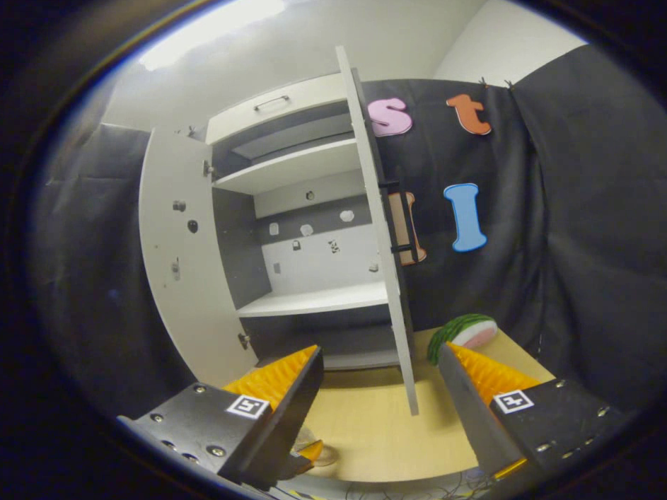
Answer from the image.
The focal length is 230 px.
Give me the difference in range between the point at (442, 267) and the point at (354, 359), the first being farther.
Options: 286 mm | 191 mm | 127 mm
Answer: 191 mm
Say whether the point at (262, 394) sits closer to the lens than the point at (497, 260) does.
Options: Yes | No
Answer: Yes
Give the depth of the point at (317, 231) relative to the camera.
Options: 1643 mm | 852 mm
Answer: 852 mm
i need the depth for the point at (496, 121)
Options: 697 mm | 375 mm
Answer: 697 mm
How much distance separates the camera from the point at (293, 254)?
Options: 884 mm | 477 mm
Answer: 884 mm
